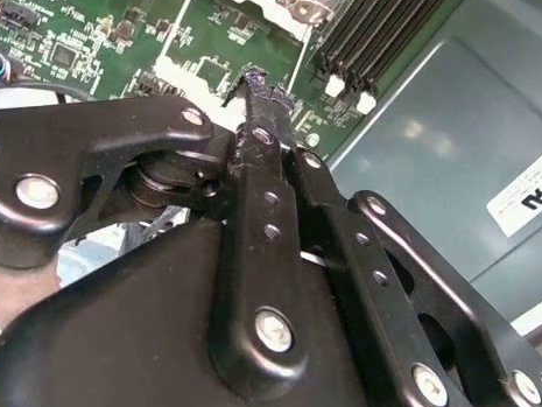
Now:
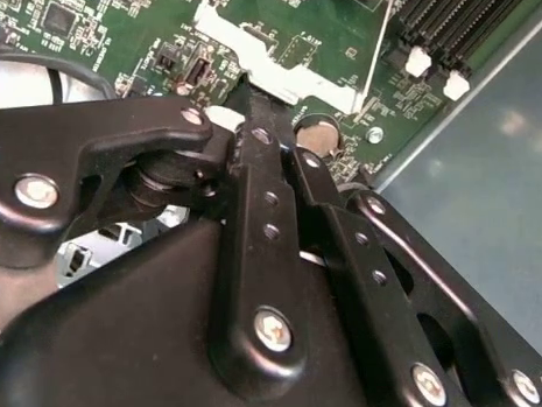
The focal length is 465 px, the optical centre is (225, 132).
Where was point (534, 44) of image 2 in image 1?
[424, 71]
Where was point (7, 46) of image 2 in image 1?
[24, 76]
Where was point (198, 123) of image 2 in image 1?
on the gripper
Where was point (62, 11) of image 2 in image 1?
[66, 50]
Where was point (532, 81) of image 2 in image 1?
[419, 99]
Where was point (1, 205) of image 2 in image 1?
on the gripper
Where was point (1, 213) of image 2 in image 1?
on the gripper
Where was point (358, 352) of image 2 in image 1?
on the gripper
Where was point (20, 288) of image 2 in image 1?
on the gripper
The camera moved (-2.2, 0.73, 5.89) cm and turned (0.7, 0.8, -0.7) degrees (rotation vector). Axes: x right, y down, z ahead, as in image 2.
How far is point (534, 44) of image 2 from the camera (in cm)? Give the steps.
Match in image 1: (424, 71)
Lens distortion: small
Without the rotation = (424, 71) rotated by (-0.7, -0.8, 0.7) degrees = (417, 79)
Parallax in x = 417 − 534 = -117 px
Pixels from centre = 417 − 225 = 192 px
Depth = (focal length × move right − pixels from centre × move ahead) / parallax = (465 × (-2.2) − 192 × 5.89) / (-117) = (-1023 − 1130.88) / (-117) = -2153.88 / (-117) = 18.4 cm
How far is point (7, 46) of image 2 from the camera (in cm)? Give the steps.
Match in image 1: (24, 76)
Lens distortion: small
Without the rotation = (24, 76) rotated by (-0.7, -0.8, 0.7) degrees = (17, 79)
Parallax in y = 79 − 46 = 33 px
Pixels from centre = 79 − 132 = -53 px
Depth = (focal length × move down − pixels from centre × move ahead) / parallax = (465 × 0.73 − (-53) × 5.89) / 33 = (339.45 − (-312.17)) / 33 = 651.62 / 33 = 19.7 cm
